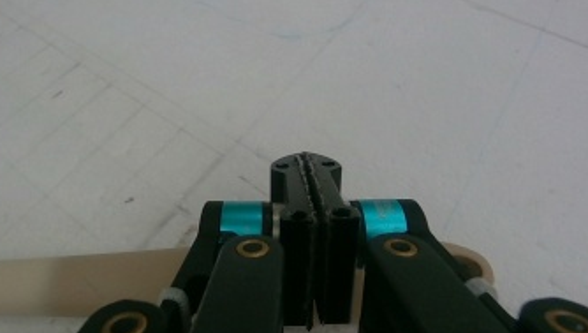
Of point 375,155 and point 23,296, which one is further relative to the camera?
point 375,155

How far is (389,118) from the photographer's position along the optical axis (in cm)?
14.7

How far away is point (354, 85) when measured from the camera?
15.5 cm

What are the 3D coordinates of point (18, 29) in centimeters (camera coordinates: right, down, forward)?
(-12.4, -6.2, 16.3)

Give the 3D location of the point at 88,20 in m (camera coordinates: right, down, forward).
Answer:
(-0.093, -0.067, 0.167)

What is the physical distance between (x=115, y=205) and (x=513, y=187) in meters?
0.13

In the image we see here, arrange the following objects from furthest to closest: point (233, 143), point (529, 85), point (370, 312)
point (529, 85) > point (233, 143) > point (370, 312)

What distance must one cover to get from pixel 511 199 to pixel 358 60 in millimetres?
77

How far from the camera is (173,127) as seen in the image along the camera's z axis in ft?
0.46

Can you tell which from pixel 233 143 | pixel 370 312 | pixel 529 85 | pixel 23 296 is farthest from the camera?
pixel 529 85

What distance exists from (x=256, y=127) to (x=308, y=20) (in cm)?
6.3

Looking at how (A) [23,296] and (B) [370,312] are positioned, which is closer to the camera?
(B) [370,312]

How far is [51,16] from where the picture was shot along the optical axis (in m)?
0.17

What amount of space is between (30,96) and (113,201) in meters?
0.06

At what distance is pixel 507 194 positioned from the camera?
0.439 feet

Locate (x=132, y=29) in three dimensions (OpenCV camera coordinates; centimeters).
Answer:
(-7.2, -6.1, 16.6)

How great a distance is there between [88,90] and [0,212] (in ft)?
0.18

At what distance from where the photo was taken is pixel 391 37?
0.17 m

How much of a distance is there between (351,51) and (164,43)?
80 millimetres

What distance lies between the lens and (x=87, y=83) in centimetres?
14.9

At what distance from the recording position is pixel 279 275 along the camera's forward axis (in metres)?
0.06

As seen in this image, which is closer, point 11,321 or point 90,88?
point 11,321

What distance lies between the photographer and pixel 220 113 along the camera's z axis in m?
0.14
